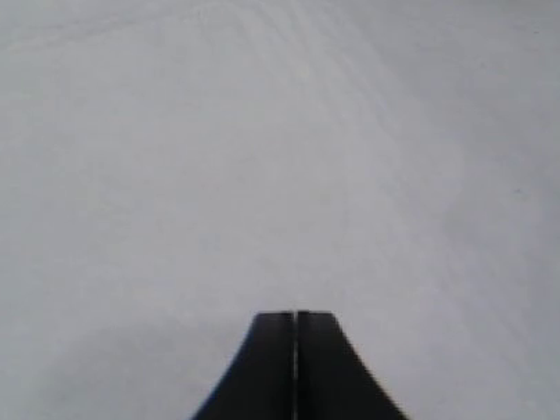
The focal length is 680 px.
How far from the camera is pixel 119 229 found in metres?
0.237

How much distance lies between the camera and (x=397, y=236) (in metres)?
0.241

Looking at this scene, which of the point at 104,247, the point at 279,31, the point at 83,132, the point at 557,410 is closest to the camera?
the point at 557,410

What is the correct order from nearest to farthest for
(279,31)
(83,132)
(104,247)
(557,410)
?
(557,410)
(104,247)
(83,132)
(279,31)

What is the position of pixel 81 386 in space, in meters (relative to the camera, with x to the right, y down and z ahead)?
(-0.058, 0.052, 0.206)

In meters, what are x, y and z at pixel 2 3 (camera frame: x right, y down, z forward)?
(-0.122, -0.091, 0.302)

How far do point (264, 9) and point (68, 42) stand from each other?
87 millimetres

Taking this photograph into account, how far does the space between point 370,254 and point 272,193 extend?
0.042 m

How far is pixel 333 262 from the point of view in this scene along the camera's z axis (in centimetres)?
23.4

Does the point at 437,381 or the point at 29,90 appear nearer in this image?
the point at 437,381

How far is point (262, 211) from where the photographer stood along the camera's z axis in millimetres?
245

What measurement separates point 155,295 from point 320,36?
0.142 m

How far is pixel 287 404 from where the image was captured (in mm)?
91

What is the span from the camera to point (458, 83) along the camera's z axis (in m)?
0.288

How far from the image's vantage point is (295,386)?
101 millimetres

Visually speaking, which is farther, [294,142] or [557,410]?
[294,142]

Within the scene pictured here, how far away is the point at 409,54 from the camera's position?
297mm

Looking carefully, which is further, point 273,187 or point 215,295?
point 273,187

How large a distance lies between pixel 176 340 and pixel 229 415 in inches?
5.30

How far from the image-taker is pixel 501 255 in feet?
0.785

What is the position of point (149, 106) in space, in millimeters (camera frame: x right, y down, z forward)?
(-52, -41, 271)

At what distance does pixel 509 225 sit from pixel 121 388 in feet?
0.471

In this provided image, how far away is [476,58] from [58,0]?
0.187m
